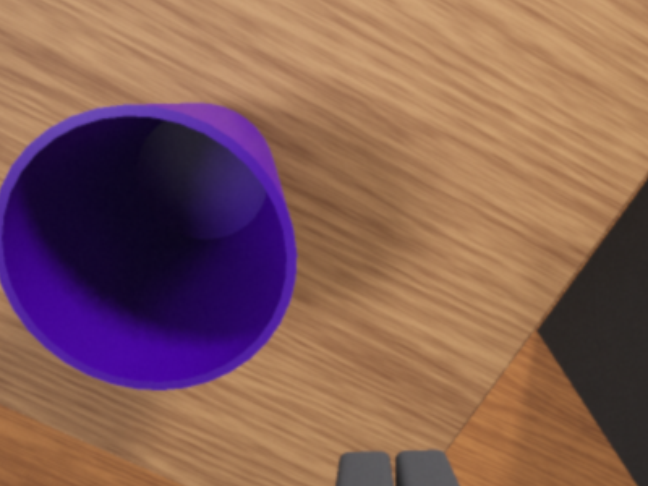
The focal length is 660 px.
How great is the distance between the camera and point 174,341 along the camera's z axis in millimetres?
225

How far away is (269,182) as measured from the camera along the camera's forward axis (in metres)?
0.184

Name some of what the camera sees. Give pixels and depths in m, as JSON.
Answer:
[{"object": "cup", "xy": [148, 243], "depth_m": 0.271}]

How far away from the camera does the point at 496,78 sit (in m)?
0.271

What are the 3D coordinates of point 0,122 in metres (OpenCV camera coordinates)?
(-0.138, -0.052, 0.278)

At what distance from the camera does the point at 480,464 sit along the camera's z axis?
1.070 meters

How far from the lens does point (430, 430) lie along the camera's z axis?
330 millimetres

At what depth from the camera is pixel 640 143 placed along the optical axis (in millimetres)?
281

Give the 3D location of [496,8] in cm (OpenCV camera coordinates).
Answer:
(6.9, -9.4, 26.2)

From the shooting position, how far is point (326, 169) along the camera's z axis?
28.5cm

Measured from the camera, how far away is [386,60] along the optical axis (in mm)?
269
